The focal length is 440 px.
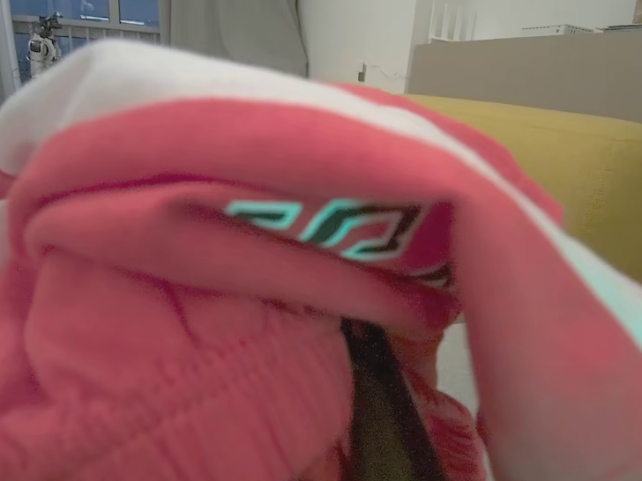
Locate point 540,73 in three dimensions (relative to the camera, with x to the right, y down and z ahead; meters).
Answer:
(0.647, -0.492, 1.263)

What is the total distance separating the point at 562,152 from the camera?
90.1 centimetres

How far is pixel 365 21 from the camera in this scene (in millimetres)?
2360

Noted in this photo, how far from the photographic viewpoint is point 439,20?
6.349 ft

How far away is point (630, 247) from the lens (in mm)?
875

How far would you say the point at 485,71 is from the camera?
4.898 feet

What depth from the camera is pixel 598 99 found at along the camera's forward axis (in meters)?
1.086

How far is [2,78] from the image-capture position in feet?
9.750

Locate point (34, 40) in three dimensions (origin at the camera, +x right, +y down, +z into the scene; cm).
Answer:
(-179.1, -125.4, 266.4)

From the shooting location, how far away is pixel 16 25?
3038mm

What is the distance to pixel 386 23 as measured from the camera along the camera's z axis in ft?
7.003

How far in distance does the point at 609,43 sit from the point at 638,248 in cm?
54.2

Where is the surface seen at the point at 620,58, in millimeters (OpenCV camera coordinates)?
(725, -440, 1027)
